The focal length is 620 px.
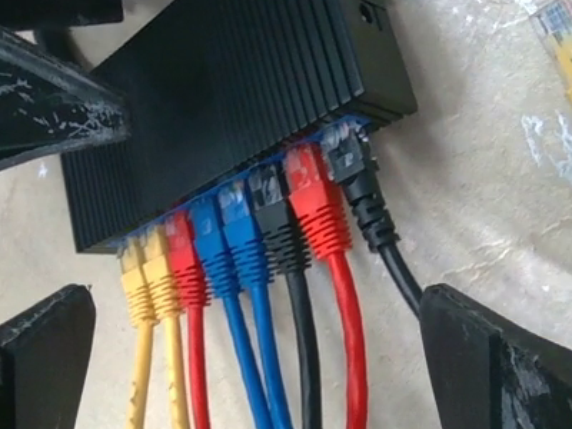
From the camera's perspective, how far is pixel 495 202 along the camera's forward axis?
0.609ft

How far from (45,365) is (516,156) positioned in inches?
5.39

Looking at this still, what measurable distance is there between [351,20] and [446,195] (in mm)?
62

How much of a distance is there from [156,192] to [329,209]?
0.065 m

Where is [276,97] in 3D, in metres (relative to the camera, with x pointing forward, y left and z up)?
(0.179, 0.003, 0.033)

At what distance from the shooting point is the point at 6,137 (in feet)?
0.579

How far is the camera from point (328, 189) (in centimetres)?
18.0

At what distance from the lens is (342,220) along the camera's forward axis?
0.595ft

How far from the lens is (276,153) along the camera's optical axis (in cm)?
18.4

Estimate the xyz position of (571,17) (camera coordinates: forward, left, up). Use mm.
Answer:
(159, -71, 49)

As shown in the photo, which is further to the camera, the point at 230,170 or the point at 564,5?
the point at 230,170

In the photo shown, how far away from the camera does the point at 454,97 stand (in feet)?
0.614

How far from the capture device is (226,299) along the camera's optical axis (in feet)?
0.686

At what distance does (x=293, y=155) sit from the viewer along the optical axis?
184 mm

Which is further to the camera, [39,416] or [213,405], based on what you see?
[213,405]

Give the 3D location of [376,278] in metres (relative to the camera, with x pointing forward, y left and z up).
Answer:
(0.213, -0.031, -0.022)

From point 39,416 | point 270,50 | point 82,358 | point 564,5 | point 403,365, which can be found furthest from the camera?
point 403,365

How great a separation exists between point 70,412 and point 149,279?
98mm

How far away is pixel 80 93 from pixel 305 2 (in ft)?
0.222

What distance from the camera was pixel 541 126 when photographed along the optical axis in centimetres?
17.5

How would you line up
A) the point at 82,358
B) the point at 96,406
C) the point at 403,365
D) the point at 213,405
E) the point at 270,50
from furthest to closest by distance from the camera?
1. the point at 96,406
2. the point at 213,405
3. the point at 403,365
4. the point at 270,50
5. the point at 82,358

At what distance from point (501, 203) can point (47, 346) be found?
5.20 inches

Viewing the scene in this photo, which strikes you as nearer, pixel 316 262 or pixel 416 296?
pixel 416 296
